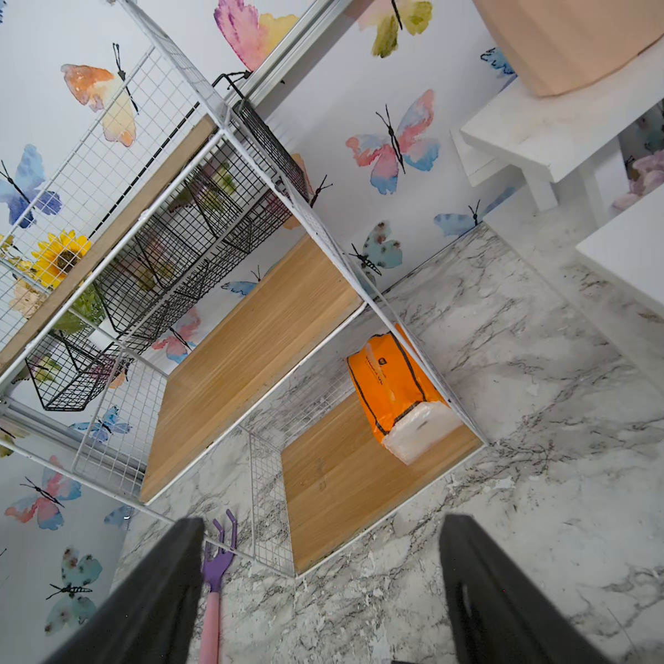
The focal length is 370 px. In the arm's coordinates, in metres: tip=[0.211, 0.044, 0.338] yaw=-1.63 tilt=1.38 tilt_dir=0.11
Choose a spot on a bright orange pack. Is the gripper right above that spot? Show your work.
Bright orange pack: at (400, 396)
Spot straight below the gripper: below the picture
Gap right in the picture ≈ -0.076 m
Gap up in the picture ≈ 0.245 m
Picture right, in the arm's axes = (cos(yaw), sin(yaw)) = (cos(-1.63), sin(-1.63)) = (-0.059, -0.998)
Picture up, in the arm's axes = (-sin(yaw), cos(yaw)) = (0.998, -0.059)
Move = gap right × picture right + gap up × picture up = -0.076 × (-0.059, -0.998) + 0.245 × (0.998, -0.059) = (0.249, 0.061) m
New position = tip + move = (0.211, 0.044) + (0.249, 0.061) = (0.460, 0.105) m
Distance to move = √(0.249² + 0.061²) = 0.256 m
Lined up (within 0.02 m)? 0.256 ≥ 0.02, so no
